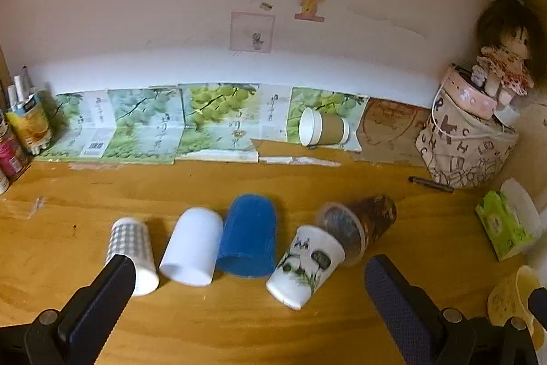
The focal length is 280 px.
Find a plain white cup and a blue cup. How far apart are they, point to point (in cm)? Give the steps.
Plain white cup: at (192, 247), depth: about 31.7 cm
Blue cup: at (247, 235), depth: about 32.8 cm
Offset in the image plane: about 6.7 cm
Depth offset = 32.8 - 31.7 = 1.1 cm
Total distance = sqrt(offset in the image plane^2 + depth offset^2) = sqrt(6.7^2 + 1.1^2) = 6.8 cm
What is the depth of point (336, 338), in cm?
29.0
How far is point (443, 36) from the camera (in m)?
0.381
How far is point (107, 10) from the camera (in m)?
0.371
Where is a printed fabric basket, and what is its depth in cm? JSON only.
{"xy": [467, 148], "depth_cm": 39.7}
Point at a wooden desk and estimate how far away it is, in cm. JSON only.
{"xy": [201, 350], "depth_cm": 27.7}
